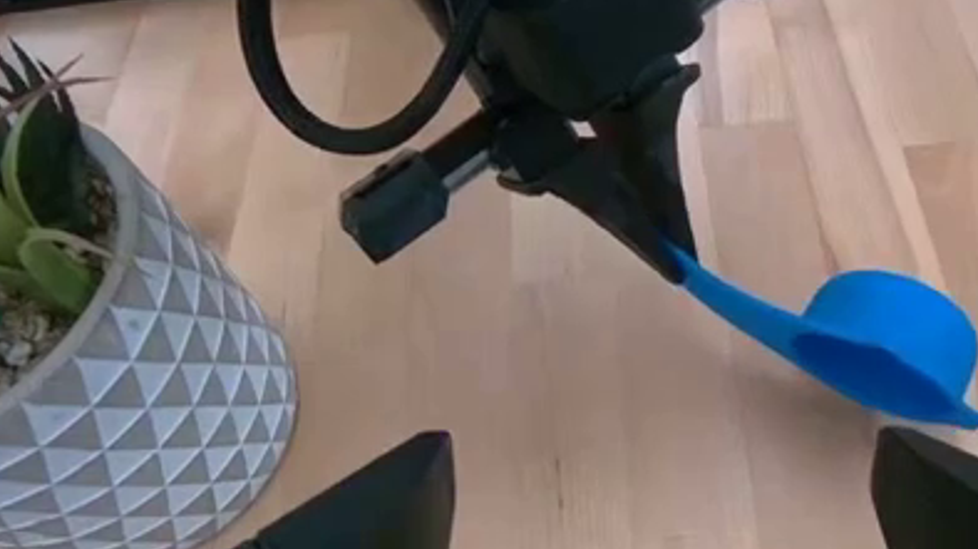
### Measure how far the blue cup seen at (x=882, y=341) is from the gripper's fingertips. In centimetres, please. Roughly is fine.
18 cm

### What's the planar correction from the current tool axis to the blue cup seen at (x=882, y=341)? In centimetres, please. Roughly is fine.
right 8 cm and down 4 cm

